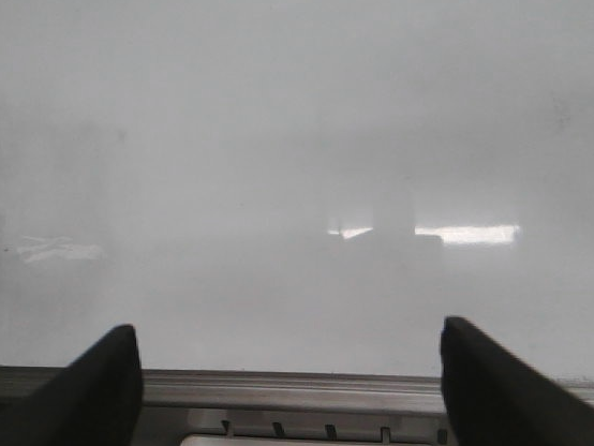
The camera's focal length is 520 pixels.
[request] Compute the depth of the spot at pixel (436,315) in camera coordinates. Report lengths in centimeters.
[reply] Approx. 26.7 centimeters.
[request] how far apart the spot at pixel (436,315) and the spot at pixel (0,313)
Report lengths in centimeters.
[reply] Approx. 25.0 centimeters.
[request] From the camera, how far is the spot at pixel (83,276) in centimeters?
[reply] Approx. 30.1 centimeters.
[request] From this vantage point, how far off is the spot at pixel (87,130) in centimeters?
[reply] Approx. 29.6 centimeters.
